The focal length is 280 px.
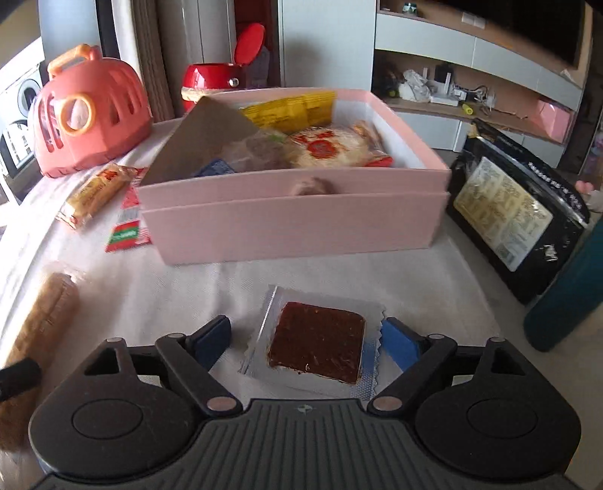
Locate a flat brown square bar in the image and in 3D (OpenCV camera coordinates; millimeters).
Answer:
[316, 341], at (7, 49, 153)

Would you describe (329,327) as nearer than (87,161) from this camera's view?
Yes

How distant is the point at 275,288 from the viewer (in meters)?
0.177

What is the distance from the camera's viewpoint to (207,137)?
0.889 ft

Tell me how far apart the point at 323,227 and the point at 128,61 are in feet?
3.498

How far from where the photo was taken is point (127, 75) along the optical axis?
27.2 cm

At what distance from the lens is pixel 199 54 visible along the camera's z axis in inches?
35.76

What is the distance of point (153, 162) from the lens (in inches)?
6.45

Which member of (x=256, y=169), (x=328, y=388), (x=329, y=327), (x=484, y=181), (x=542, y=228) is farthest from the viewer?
(x=484, y=181)

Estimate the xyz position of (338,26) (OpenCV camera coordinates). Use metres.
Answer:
(0.159, -1.067, 0.985)

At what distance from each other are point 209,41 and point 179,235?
1.185m

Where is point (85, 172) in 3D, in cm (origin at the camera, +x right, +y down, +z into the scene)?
(-30.9, -11.6, 29.4)

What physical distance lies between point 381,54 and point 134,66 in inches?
51.18

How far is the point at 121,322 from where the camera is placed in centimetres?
15.6

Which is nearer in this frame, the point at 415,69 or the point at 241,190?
the point at 241,190

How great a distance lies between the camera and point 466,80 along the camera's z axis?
138.6 cm

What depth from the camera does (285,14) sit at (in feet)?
3.075

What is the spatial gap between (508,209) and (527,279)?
9.7 cm
